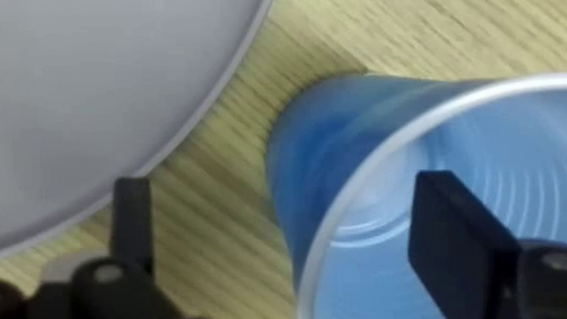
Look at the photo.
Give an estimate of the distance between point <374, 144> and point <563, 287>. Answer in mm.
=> About 46 millimetres.
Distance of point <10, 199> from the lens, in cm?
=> About 24.3 centimetres.
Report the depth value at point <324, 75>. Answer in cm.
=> About 26.2 centimetres.
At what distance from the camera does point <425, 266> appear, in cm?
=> About 17.0 centimetres.
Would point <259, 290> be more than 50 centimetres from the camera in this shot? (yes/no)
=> No.
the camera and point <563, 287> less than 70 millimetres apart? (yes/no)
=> No.
